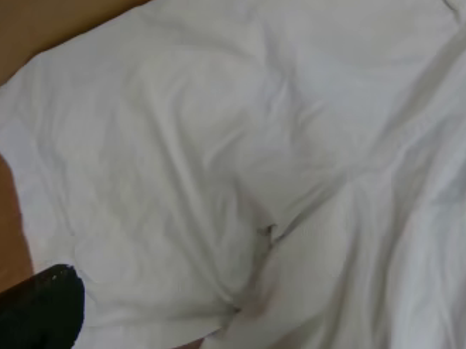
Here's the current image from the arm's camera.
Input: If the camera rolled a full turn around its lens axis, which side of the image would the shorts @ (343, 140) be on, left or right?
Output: right
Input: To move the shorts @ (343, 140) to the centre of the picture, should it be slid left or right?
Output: left
